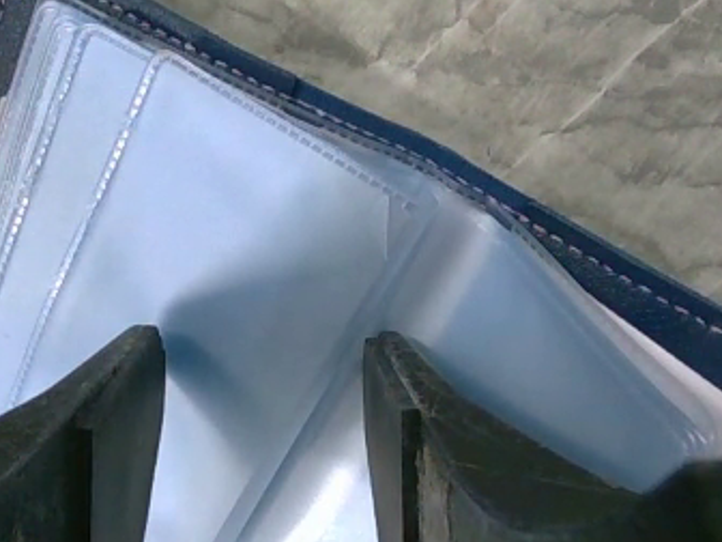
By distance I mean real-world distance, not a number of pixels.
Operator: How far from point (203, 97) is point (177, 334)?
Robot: Approx. 4.3 cm.
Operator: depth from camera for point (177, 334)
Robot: Approx. 15.4 cm.
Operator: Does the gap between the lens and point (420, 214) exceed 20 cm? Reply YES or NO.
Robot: NO.
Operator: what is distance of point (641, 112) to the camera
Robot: Approx. 13.2 cm.
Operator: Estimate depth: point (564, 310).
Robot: Approx. 13.6 cm.
